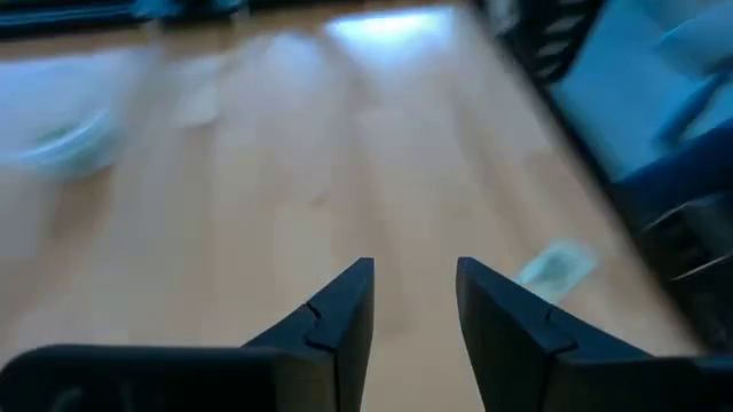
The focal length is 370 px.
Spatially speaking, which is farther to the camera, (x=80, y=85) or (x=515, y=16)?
(x=515, y=16)

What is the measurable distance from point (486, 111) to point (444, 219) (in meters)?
0.137

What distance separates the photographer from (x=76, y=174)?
326mm

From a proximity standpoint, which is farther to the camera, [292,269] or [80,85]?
[80,85]

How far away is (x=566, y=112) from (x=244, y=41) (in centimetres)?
35.9

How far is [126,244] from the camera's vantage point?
0.294 meters

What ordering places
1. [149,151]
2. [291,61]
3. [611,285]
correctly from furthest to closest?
[291,61]
[149,151]
[611,285]

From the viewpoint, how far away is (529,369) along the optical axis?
6.2cm

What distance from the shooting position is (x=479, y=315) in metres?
0.082

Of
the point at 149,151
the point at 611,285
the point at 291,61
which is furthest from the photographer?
the point at 291,61

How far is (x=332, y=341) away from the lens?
0.060 m

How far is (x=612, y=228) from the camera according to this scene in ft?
0.997

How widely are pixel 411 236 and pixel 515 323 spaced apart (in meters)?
0.232

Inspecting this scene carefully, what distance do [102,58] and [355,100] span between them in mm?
291

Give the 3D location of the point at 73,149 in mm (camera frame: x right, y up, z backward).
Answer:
(-246, 51, -305)

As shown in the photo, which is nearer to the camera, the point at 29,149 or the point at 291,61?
the point at 29,149

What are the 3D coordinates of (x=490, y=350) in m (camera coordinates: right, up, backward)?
(0.025, -0.029, -0.077)

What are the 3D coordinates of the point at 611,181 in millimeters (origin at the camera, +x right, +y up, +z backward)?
(209, 25, -319)

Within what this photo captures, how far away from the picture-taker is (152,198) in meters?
0.316

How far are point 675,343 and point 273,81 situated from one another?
1.358 feet

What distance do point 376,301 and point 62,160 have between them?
0.287 metres

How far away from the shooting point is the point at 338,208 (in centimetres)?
31.1

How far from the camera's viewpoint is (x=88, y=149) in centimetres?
31.4
